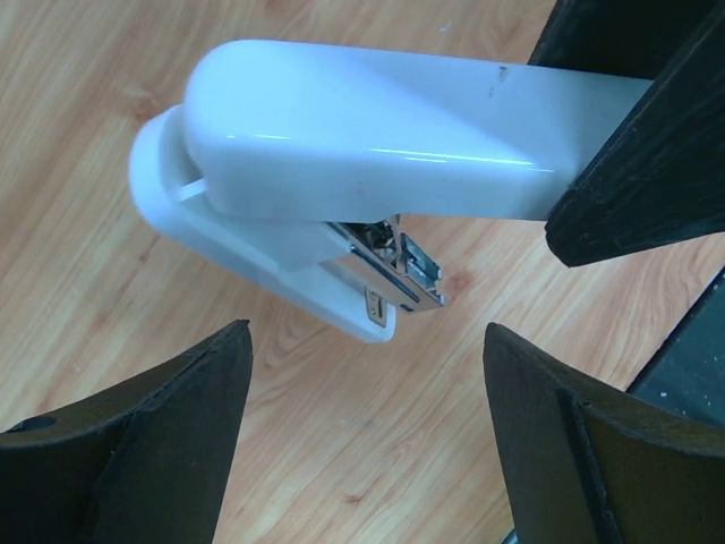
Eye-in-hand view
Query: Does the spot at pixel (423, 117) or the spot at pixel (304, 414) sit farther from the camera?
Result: The spot at pixel (304, 414)
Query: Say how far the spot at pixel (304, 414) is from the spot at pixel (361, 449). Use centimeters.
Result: 3.7 centimetres
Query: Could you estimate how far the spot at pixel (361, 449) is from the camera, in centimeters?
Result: 26.3 centimetres
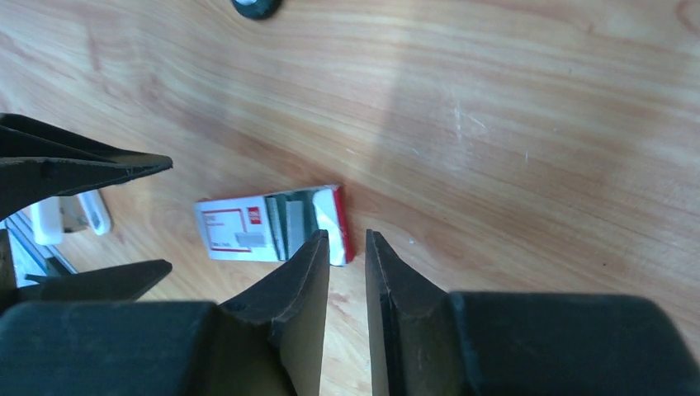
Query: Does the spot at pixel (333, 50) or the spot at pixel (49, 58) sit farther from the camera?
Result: The spot at pixel (49, 58)
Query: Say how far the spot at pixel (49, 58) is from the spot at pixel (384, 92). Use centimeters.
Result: 37.6 centimetres
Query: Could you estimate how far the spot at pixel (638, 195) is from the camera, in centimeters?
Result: 10.8 centimetres
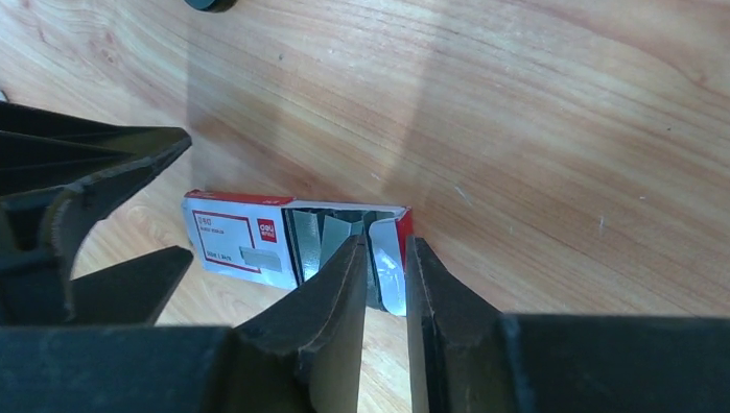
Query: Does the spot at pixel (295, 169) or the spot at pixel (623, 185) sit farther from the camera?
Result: The spot at pixel (295, 169)
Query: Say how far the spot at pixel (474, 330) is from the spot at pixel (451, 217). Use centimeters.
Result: 7.8 centimetres
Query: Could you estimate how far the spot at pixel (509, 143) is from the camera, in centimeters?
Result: 12.7 centimetres
